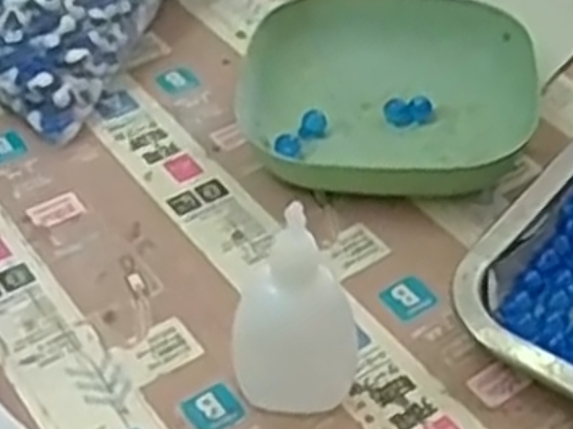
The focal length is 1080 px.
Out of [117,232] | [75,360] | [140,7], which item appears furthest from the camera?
[140,7]

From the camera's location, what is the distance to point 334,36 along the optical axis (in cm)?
57.9

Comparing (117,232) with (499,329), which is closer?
(499,329)

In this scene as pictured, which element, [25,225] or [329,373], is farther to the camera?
[25,225]

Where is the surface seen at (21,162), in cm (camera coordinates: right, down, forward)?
(-12.5, -2.5, 52.6)

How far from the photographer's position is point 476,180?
0.504 meters

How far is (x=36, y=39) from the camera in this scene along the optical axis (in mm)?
527

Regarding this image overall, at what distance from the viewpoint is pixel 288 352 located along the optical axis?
391mm

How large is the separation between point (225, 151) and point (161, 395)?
0.481ft

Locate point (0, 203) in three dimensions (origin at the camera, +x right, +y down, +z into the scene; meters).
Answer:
(-0.129, -0.006, 0.504)

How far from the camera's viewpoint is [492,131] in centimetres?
52.3

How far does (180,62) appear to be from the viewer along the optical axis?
58.5 centimetres

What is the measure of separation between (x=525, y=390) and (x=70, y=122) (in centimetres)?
25.4

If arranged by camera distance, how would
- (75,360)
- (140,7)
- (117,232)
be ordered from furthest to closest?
(140,7), (117,232), (75,360)

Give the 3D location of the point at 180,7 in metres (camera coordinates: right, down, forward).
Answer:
(-0.061, -0.120, 0.626)

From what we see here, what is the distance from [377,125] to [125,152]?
125mm

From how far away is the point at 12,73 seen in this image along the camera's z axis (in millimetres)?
529

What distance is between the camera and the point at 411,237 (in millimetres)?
487

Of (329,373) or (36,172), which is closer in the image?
(329,373)

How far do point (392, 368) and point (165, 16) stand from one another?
0.280 meters

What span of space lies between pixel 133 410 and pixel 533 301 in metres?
0.164

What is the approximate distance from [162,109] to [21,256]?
0.116 metres

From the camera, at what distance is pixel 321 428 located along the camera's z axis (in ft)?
1.353
